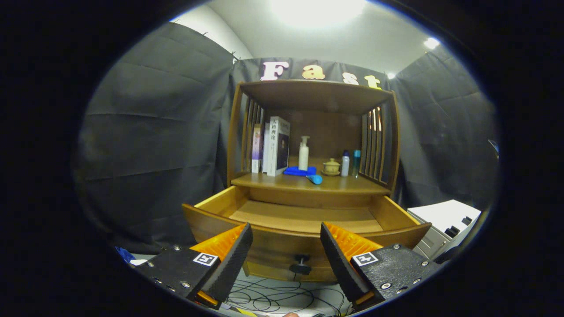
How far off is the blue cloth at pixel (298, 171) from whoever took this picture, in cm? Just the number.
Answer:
59.5
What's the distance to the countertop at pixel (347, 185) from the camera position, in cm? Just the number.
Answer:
44.4
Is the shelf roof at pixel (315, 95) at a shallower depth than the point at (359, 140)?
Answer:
yes
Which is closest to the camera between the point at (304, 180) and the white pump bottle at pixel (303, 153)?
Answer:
point at (304, 180)
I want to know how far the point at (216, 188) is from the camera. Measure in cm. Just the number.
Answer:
103.4
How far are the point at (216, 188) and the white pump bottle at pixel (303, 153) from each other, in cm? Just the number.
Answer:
79.3
